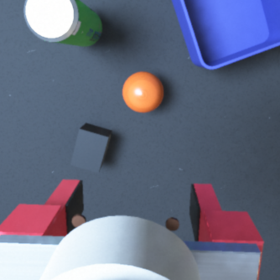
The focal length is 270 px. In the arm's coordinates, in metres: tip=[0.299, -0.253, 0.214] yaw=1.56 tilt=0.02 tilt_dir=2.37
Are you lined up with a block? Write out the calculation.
Block: at (90, 147)
Where the gripper would land: (147, 110)
Gap right in the image: about -0.079 m
Gap up in the image: about -0.050 m
Image right, in the arm's axes = (cos(yaw), sin(yaw)) = (cos(1.56), sin(1.56)) = (0.011, 1.000)
Image up, in the arm's axes = (-sin(yaw), cos(yaw)) = (-1.000, 0.011)
Move = gap right * image right + gap up * image up = -0.079 * (0.011, 1.000) + (-0.050) * (-1.000, 0.011) = (0.049, -0.080) m
New position = tip + move = (0.299, -0.253) + (0.049, -0.080) = (0.348, -0.333) m
Distance to move = sqrt(0.049^2 + (-0.080)^2) = 0.094 m
Lined up (within 0.02 m)? 0.094 >= 0.02, so no
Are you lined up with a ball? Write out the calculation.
Ball: at (142, 91)
Where the gripper would land: (147, 110)
Gap right in the image: about -0.005 m
Gap up in the image: about 0.035 m
Image right, in the arm's axes = (cos(yaw), sin(yaw)) = (cos(1.56), sin(1.56)) = (0.011, 1.000)
Image up, in the arm's axes = (-sin(yaw), cos(yaw)) = (-1.000, 0.011)
Move = gap right * image right + gap up * image up = -0.005 * (0.011, 1.000) + 0.035 * (-1.000, 0.011) = (-0.035, -0.005) m
New position = tip + move = (0.299, -0.253) + (-0.035, -0.005) = (0.264, -0.258) m
Distance to move = sqrt((-0.035)^2 + (-0.005)^2) = 0.035 m
Lined up (within 0.02 m)? 0.035 >= 0.02, so no
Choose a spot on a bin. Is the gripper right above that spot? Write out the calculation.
Bin: at (230, 8)
Where the gripper would land: (147, 110)
Gap right in the image: about 0.113 m
Gap up in the image: about 0.146 m
Image right, in the arm's axes = (cos(yaw), sin(yaw)) = (cos(1.56), sin(1.56)) = (0.011, 1.000)
Image up, in the arm's axes = (-sin(yaw), cos(yaw)) = (-1.000, 0.011)
Move = gap right * image right + gap up * image up = 0.113 * (0.011, 1.000) + 0.146 * (-1.000, 0.011) = (-0.145, 0.115) m
New position = tip + move = (0.299, -0.253) + (-0.145, 0.115) = (0.154, -0.138) m
Distance to move = sqrt((-0.145)^2 + 0.115^2) = 0.185 m
Lined up (within 0.02 m)? 0.185 >= 0.02, so no
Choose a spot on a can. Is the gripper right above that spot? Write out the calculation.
Can: at (61, 17)
Where the gripper would land: (147, 110)
Gap right in the image: about -0.081 m
Gap up in the image: about 0.115 m
Image right, in the arm's axes = (cos(yaw), sin(yaw)) = (cos(1.56), sin(1.56)) = (0.011, 1.000)
Image up, in the arm's axes = (-sin(yaw), cos(yaw)) = (-1.000, 0.011)
Move = gap right * image right + gap up * image up = -0.081 * (0.011, 1.000) + 0.115 * (-1.000, 0.011) = (-0.116, -0.080) m
New position = tip + move = (0.299, -0.253) + (-0.116, -0.080) = (0.183, -0.333) m
Distance to move = sqrt((-0.116)^2 + (-0.080)^2) = 0.141 m
Lined up (within 0.02 m)? 0.141 >= 0.02, so no
